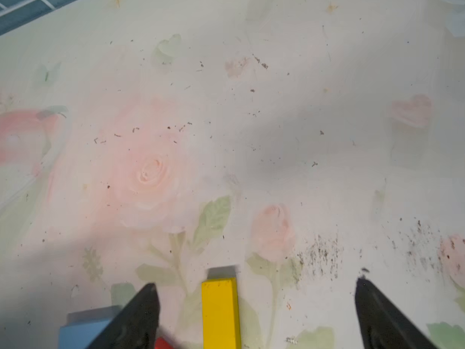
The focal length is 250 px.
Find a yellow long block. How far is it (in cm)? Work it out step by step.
Position in the image: (220, 309)
Endpoints: (203, 322), (239, 321)
Apparent size = √((239 - 203)² + (322 - 321)²) = 36 px
Physical size ≈ 3.2 cm
Depth = focal length × physical size / apparent size = 250 × 3.2 / 36 = 22.2 cm
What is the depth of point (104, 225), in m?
0.288
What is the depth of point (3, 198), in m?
0.332
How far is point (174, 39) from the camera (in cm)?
34.6
